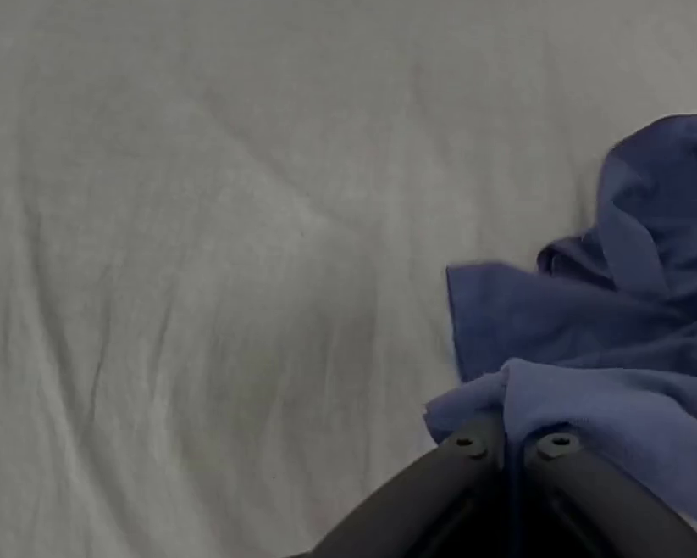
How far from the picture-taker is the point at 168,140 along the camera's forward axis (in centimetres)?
33.3

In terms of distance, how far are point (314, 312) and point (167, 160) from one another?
155 mm

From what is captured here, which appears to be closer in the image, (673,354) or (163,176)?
(673,354)

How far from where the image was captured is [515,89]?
39.0 centimetres

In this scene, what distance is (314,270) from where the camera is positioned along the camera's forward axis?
0.284 meters

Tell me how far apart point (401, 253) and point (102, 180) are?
21.3 cm

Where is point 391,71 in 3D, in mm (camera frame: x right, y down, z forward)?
(30, -177, 390)

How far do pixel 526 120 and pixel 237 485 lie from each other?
0.339 meters

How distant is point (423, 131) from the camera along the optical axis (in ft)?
1.150

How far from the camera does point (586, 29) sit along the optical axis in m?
0.477

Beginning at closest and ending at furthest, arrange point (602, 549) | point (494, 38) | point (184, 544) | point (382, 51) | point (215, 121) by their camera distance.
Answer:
point (602, 549) → point (184, 544) → point (215, 121) → point (382, 51) → point (494, 38)

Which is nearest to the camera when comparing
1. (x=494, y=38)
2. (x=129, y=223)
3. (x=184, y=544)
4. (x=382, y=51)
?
(x=184, y=544)

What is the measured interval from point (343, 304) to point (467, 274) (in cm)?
7.5

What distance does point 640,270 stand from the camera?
24.0 centimetres

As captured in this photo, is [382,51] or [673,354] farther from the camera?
[382,51]

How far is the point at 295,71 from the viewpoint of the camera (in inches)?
15.05

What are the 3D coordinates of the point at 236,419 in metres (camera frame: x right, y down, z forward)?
(-0.059, 0.070, 0.239)

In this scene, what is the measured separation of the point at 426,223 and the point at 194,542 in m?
0.227

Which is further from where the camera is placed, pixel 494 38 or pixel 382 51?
pixel 494 38

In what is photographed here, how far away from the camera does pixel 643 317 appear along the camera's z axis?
235mm

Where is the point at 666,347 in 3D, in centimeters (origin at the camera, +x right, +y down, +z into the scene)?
(16.8, 4.3, 22.0)

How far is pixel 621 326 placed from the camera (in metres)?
0.237

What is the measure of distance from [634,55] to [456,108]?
290 millimetres
